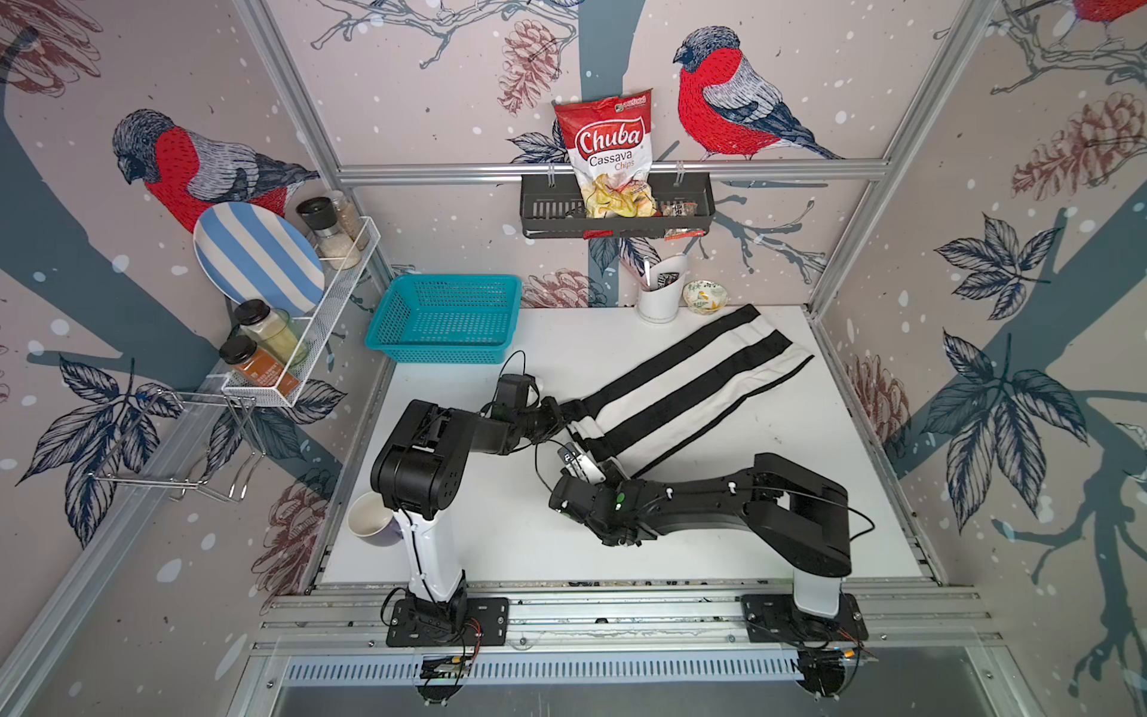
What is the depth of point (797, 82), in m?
0.85
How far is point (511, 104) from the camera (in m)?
0.88
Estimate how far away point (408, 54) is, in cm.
79.9
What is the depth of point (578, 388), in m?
1.07
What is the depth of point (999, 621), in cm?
74.1
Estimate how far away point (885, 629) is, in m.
0.74
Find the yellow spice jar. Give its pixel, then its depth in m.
(272, 328), 0.656 m
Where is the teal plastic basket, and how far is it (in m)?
(417, 319), 1.230 m
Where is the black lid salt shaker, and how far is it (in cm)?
(319, 214), 79.4 cm
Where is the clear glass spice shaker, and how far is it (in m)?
(347, 216), 0.865 m
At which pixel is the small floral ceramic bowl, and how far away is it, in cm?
(701, 296), 126.0 cm
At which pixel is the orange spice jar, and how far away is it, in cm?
(241, 352), 59.9 cm
